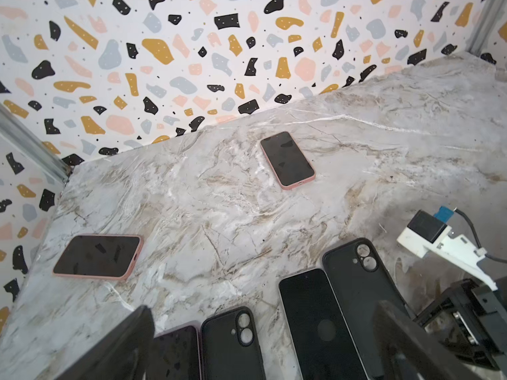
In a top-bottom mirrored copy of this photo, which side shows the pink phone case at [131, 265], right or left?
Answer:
left
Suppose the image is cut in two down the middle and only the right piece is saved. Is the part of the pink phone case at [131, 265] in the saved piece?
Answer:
no
